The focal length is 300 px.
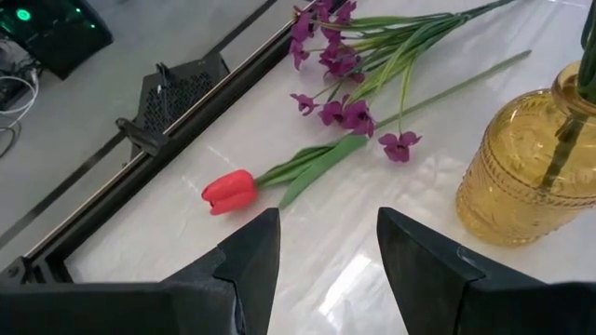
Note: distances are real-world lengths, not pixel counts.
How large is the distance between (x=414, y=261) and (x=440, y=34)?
30.6cm

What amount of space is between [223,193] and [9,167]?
2.224 metres

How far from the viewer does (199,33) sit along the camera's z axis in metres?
1.944

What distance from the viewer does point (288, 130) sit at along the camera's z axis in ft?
1.027

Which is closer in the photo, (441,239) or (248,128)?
(441,239)

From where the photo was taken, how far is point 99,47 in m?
2.135

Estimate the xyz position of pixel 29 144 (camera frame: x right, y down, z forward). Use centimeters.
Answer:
(-165.8, -15.7, 181.9)

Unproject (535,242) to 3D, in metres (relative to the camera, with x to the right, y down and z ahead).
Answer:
(0.168, 0.052, 0.215)

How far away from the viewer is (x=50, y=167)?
1.684 metres

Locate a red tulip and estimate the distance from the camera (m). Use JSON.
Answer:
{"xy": [228, 190], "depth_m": 0.264}

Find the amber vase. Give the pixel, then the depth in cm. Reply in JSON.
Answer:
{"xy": [526, 177], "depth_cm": 14.7}

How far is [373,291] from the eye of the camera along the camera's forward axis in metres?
0.223

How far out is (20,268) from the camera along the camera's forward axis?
0.273 m

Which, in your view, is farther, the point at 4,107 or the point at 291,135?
the point at 4,107

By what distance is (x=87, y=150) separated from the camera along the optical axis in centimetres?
167.7

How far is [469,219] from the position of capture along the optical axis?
0.215 m

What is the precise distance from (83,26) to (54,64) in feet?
1.073

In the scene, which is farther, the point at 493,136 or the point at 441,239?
the point at 493,136

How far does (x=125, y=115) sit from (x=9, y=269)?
66.75 inches
